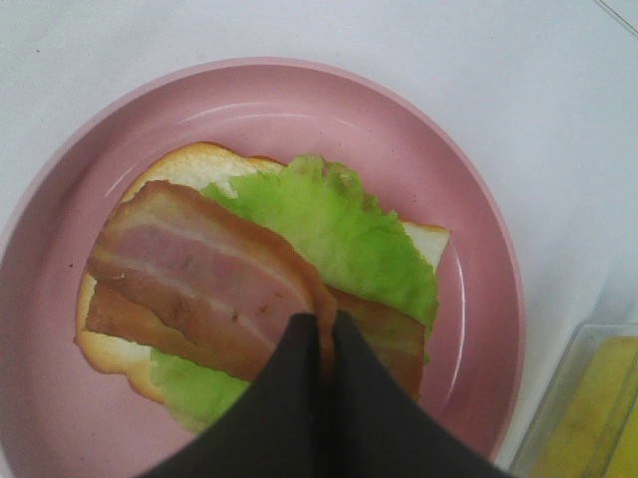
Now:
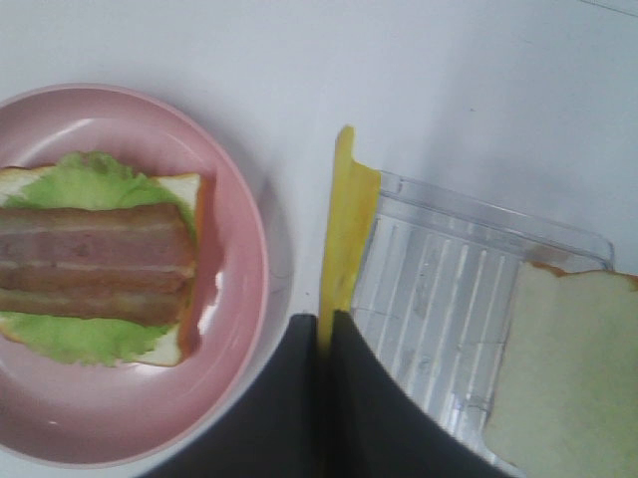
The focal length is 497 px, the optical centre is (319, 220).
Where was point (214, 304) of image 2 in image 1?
hidden
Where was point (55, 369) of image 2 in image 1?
[167, 441]
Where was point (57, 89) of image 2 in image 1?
[315, 66]
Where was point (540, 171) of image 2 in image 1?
out of view
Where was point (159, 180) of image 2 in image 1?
[403, 225]
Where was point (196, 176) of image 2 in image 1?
[446, 234]
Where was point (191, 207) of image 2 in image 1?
[433, 269]
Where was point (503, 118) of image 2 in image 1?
out of view
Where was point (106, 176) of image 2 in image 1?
[342, 200]
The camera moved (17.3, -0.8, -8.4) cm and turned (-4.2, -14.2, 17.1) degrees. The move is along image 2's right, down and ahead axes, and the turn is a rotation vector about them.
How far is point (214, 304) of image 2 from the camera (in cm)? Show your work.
In image 1: hidden, so can't triangulate
Estimated depth ≈ 29.8 cm
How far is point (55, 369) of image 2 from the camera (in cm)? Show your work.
In image 1: (167, 441)
Lens distortion: small
With the camera's turn undone = (167, 441) rotated by (4.2, 14.2, -17.1) degrees = (357, 409)
Shift in x = 357 - 55 = 302 px
Pixels from centre = 357 - 319 = 38 px
Depth = (focal length * move right - pixels from centre * move ahead) / shift = (497 * 17.3 - 38 * (-8.4)) / 302 = (8598.1 - (-319.2)) / 302 = 8917.3 / 302 = 29.5 cm
